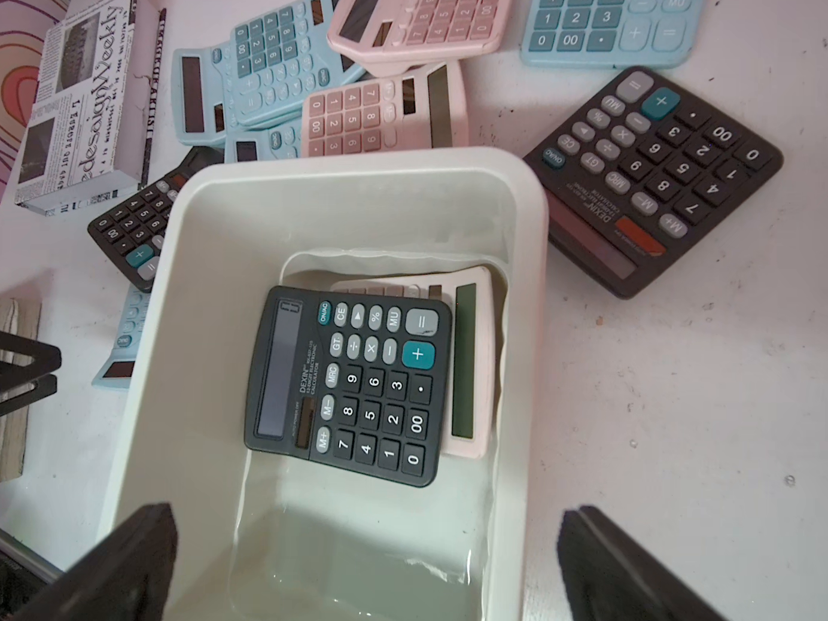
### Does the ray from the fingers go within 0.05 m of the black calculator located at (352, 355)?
No.

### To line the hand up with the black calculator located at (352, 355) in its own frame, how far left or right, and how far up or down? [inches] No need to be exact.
Go 1 in left and 3 in down.

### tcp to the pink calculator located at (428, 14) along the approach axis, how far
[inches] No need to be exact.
Estimated 13 in.

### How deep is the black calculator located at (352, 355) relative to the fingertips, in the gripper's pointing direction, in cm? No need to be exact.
Close to 18 cm.

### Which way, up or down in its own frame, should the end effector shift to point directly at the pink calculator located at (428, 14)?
Move up.

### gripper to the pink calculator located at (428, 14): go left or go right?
Easy: right.

